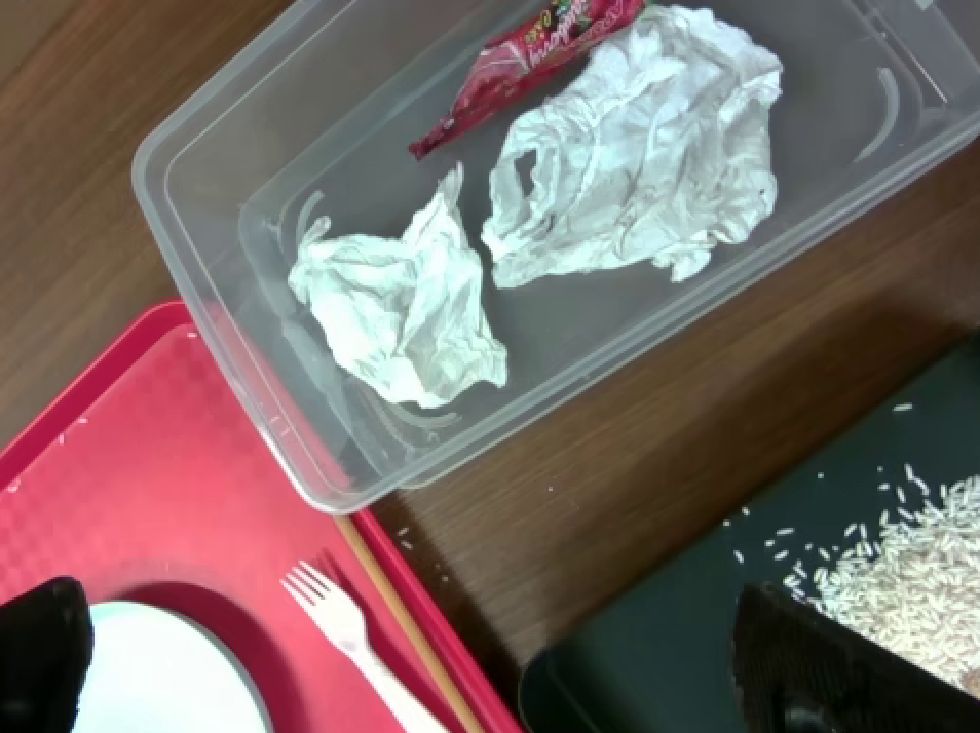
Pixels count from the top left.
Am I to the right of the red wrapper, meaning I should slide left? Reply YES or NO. NO.
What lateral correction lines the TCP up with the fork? Left 4.7 centimetres.
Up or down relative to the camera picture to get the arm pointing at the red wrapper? Up.
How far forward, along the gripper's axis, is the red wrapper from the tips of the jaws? 27.7 centimetres.
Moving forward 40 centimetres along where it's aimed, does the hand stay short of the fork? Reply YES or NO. NO.
